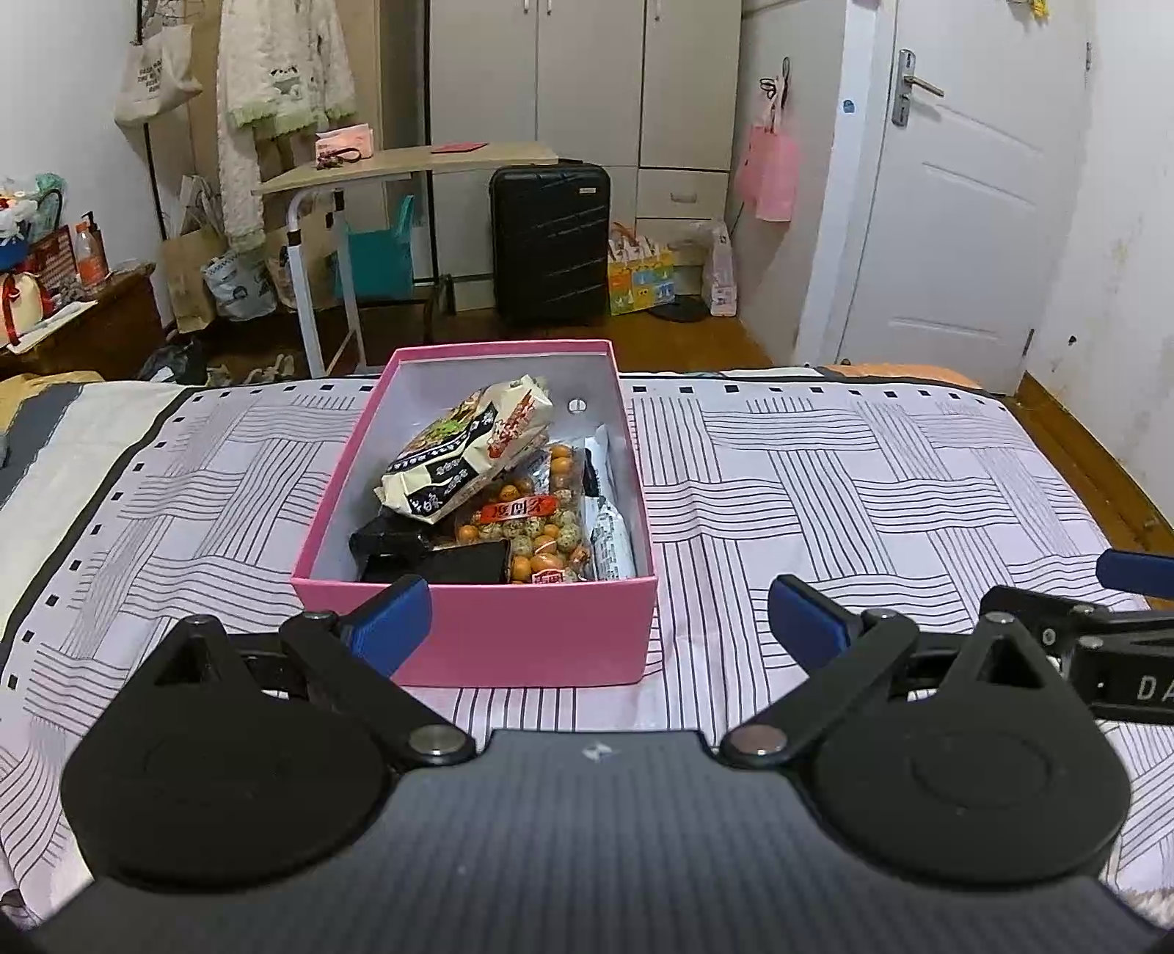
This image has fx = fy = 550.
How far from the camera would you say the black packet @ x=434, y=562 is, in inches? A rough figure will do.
13 in
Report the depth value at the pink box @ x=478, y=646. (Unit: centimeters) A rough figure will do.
29 cm
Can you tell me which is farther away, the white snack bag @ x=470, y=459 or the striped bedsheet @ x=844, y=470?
The striped bedsheet
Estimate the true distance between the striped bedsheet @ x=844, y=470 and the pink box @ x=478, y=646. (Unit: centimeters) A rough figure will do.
39 cm
